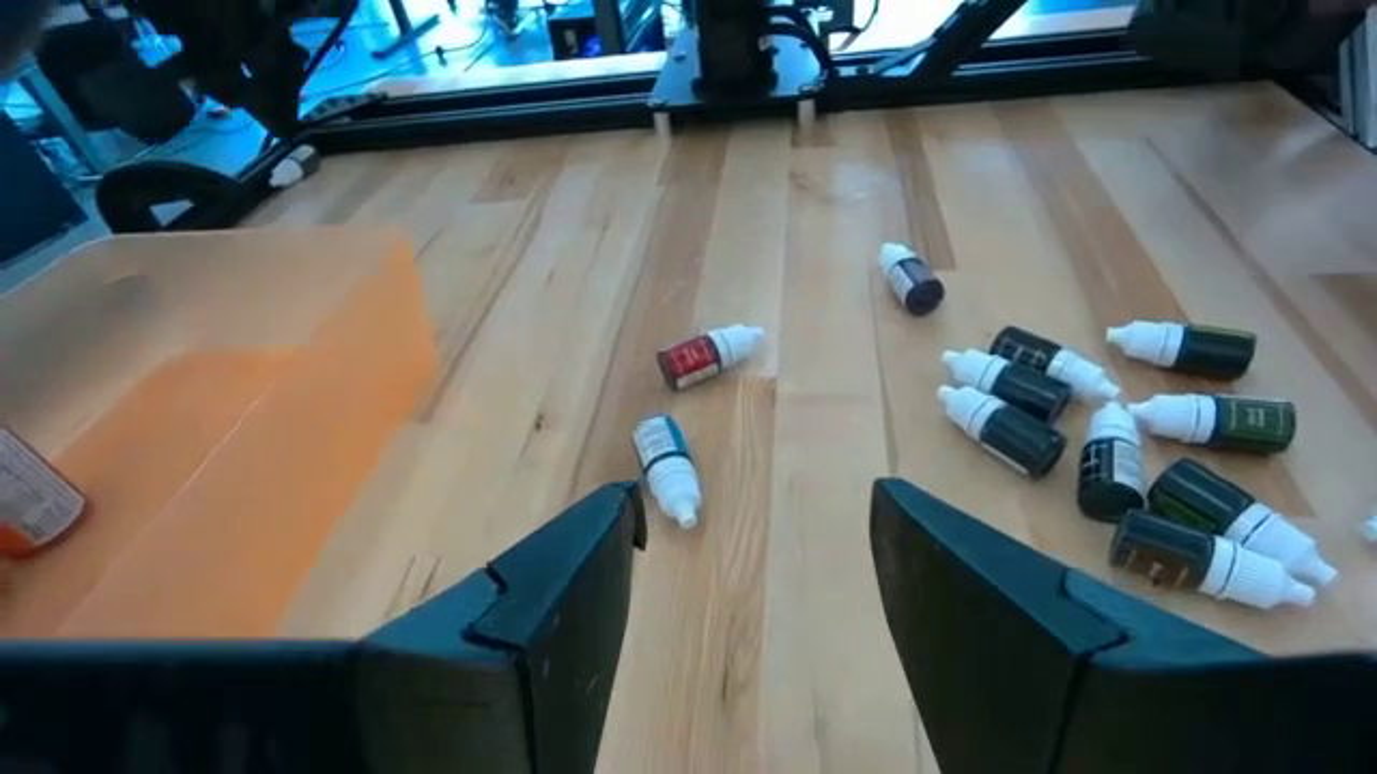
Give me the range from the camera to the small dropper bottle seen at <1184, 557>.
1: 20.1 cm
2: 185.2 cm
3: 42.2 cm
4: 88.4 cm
1
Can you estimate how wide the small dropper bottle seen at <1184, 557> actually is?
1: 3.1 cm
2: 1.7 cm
2
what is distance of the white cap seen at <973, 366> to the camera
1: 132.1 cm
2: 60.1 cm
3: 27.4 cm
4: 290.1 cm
3
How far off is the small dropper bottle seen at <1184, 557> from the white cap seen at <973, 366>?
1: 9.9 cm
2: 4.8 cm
1
